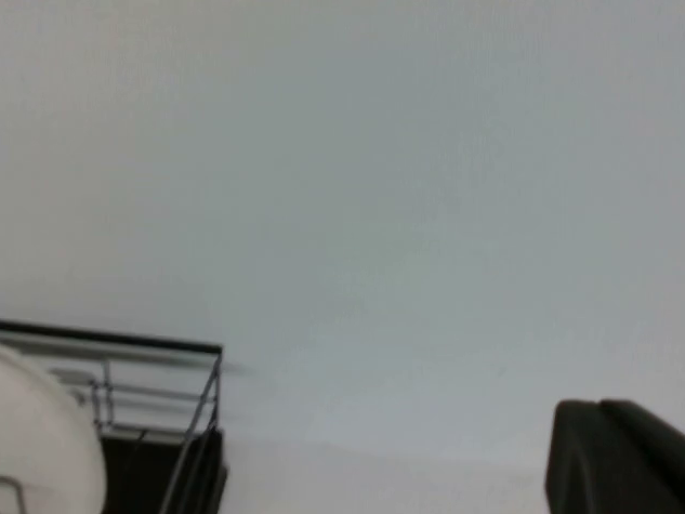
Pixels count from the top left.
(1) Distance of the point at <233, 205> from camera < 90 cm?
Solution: Yes.
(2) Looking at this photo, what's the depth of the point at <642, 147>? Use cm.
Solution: About 51.3 cm from the camera.
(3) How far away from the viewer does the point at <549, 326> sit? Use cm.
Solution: The depth is 57.7 cm.
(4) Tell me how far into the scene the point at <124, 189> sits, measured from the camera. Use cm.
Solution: I'd estimate 53.2 cm.
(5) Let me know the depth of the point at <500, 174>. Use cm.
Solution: I'd estimate 52.2 cm.
